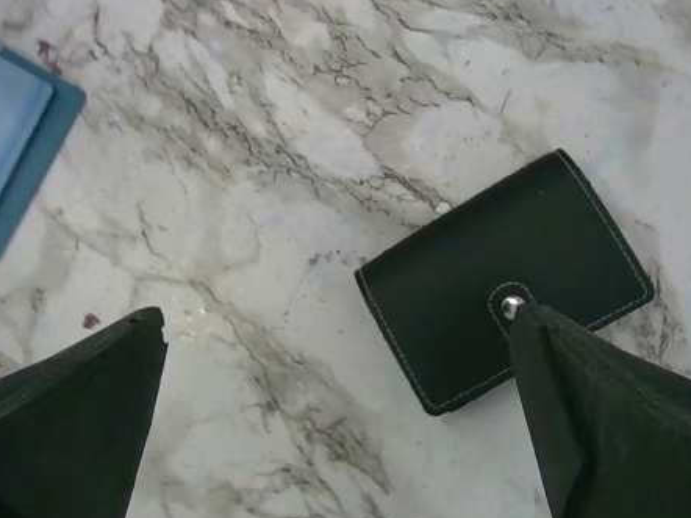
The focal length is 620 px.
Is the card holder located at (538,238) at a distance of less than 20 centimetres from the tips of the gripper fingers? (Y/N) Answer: Y
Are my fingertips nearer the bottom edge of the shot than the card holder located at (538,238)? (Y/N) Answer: Y
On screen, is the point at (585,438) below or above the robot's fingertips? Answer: below
